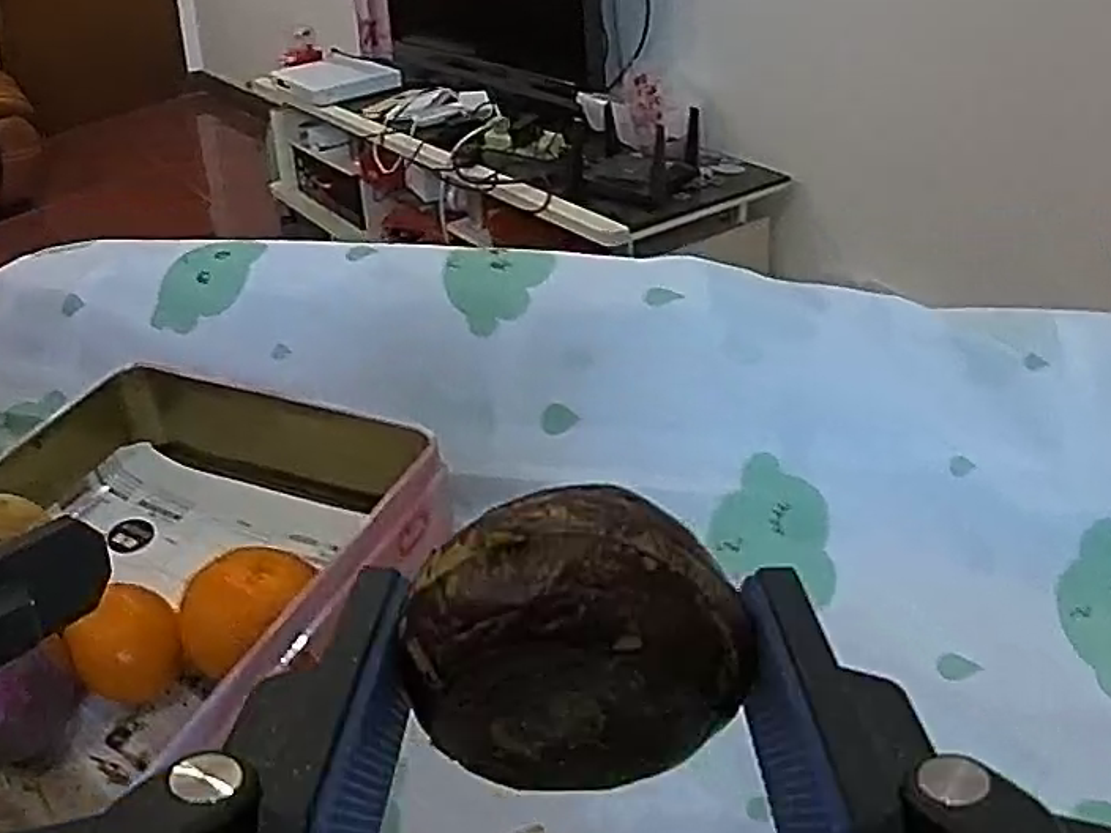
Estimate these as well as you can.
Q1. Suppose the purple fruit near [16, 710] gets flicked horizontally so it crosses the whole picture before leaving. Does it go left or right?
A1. right

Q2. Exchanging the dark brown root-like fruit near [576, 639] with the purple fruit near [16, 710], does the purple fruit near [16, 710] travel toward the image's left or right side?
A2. right

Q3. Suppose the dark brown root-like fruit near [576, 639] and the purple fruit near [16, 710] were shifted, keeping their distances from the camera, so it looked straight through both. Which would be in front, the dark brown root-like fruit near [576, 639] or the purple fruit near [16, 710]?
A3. the dark brown root-like fruit

